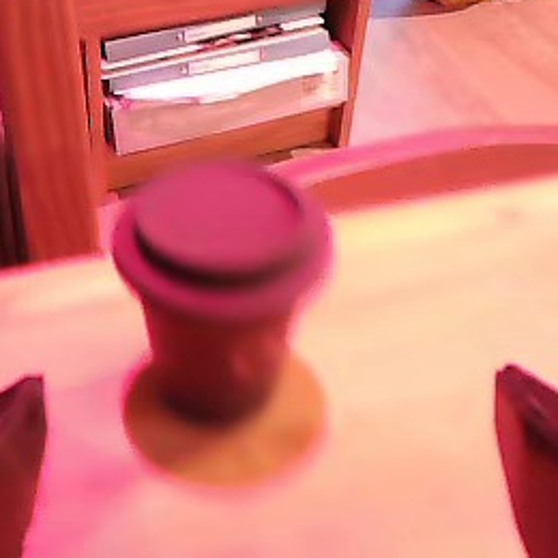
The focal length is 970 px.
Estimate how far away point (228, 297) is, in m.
0.150
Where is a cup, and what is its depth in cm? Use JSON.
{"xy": [217, 247], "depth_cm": 15.1}
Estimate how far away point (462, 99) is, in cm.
159.7
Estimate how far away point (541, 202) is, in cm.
23.3
